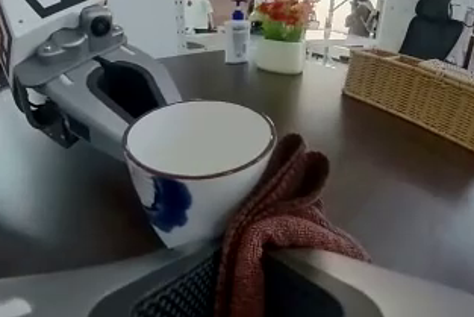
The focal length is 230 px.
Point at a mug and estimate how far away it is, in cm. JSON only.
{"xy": [197, 160], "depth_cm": 9.1}
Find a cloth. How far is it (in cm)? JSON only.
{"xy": [282, 213], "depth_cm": 8.3}
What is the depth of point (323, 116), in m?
0.35
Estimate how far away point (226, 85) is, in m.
0.46
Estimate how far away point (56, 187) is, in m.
0.19
